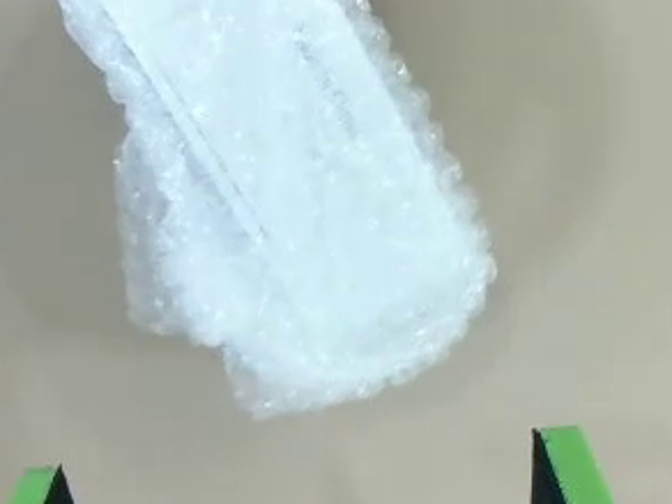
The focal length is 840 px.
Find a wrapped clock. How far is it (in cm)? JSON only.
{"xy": [272, 210], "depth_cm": 19.6}
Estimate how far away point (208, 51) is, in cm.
18.1
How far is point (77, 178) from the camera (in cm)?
28.6
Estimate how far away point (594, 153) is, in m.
0.277
